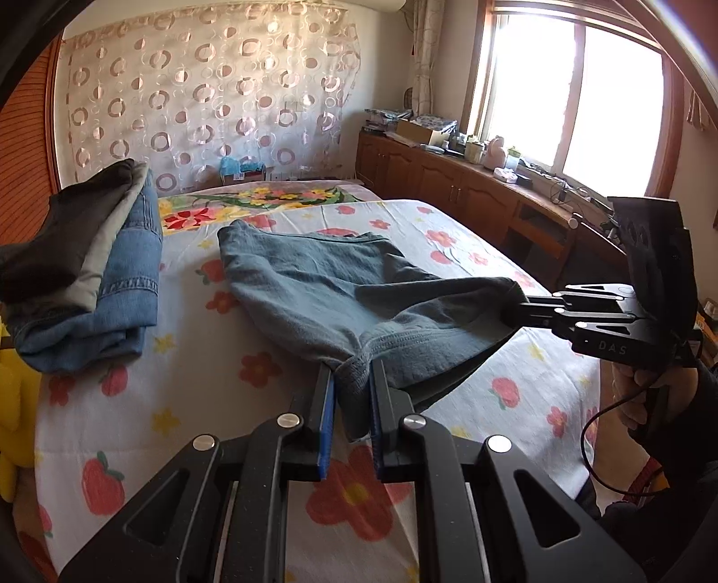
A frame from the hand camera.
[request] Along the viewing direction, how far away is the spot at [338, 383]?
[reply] I'd say 11 centimeters.
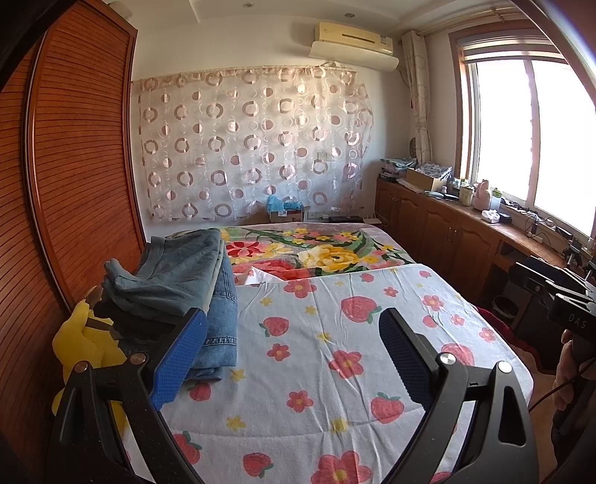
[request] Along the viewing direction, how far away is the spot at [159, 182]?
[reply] I'd say 165 centimeters.
